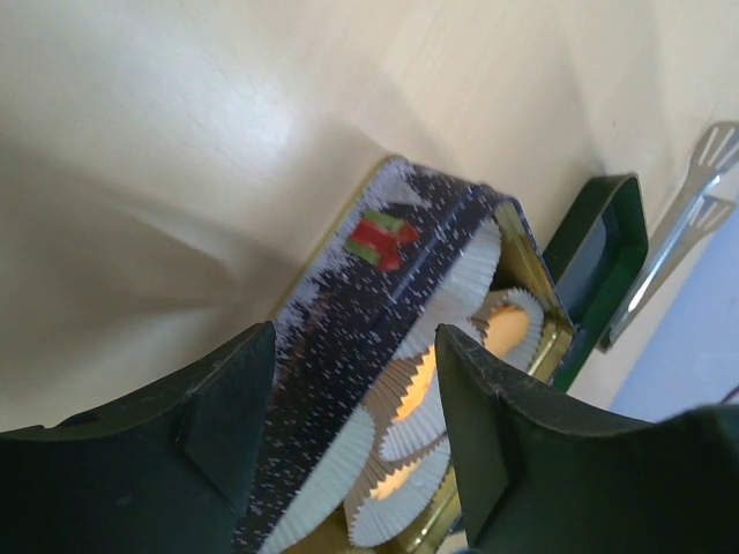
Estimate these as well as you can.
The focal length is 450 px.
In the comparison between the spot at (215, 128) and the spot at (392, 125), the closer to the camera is the spot at (215, 128).
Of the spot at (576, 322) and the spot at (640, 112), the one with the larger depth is the spot at (576, 322).
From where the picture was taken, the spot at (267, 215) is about fifteen centimetres away.
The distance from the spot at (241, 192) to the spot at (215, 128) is two centimetres.
